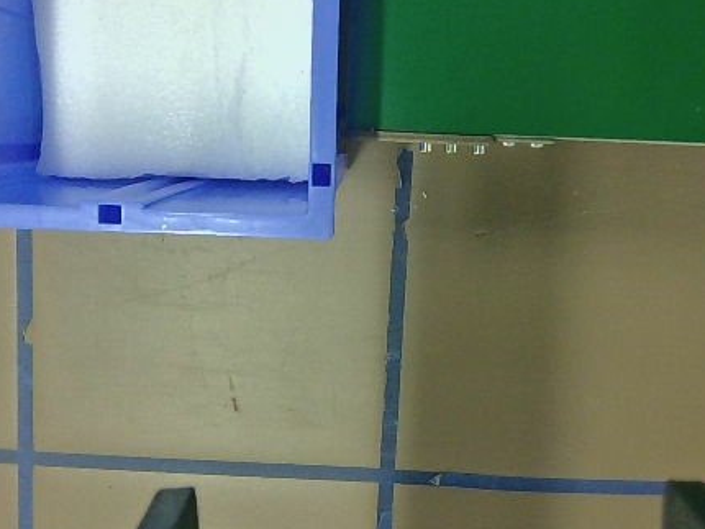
### Please report the distance between the fingertips and the white foam @ (172, 7). [centimetres] Format: JSON
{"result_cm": 35.0}

